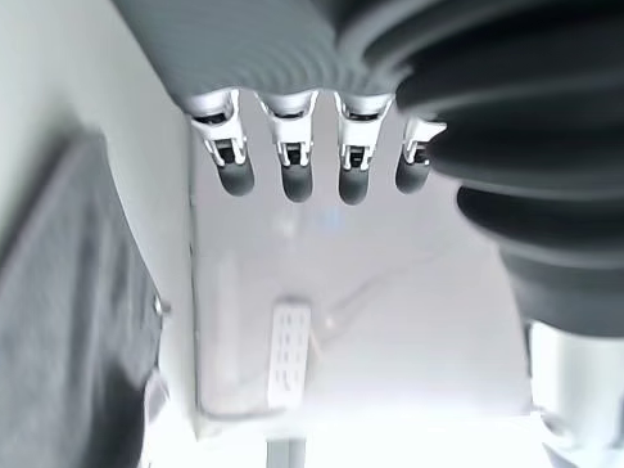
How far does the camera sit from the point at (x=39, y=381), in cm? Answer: 19.1 cm.
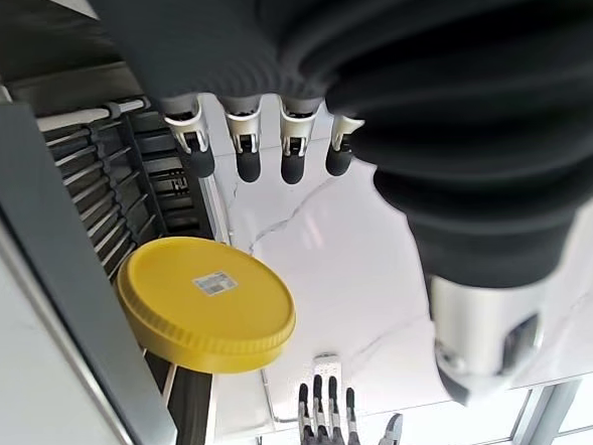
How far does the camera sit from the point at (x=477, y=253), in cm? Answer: 6.6 cm.
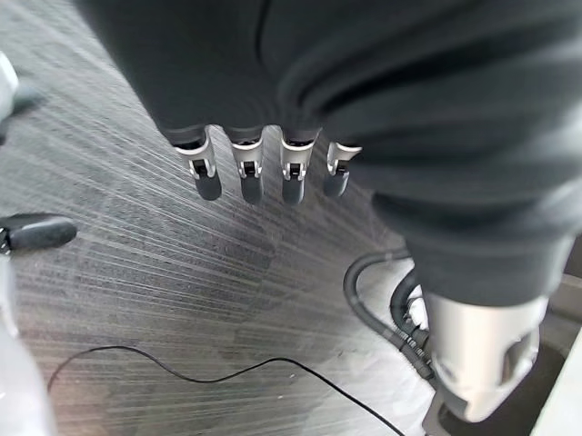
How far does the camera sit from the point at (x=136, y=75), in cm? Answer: 7.2 cm.
